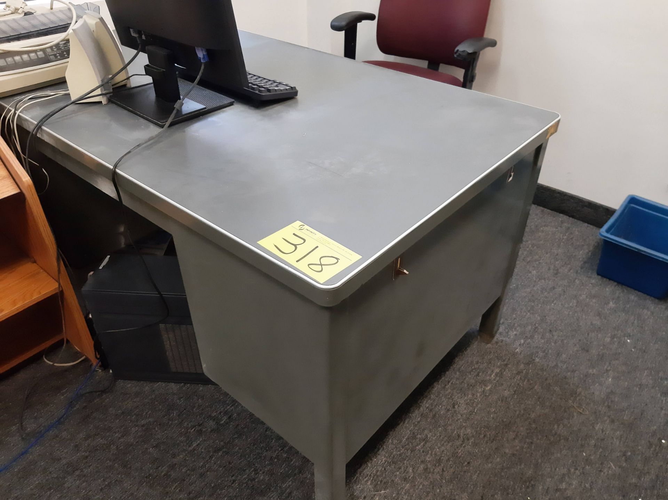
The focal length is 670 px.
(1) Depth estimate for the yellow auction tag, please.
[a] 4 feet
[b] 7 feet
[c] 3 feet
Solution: a
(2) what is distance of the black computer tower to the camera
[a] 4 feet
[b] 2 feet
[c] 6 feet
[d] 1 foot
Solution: c
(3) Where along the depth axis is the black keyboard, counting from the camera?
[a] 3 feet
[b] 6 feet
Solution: b
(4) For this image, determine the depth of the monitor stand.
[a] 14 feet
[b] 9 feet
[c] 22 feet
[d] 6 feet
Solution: d
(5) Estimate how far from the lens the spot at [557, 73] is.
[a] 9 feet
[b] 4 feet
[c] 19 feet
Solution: a
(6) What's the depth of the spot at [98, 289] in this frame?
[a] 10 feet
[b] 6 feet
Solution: b
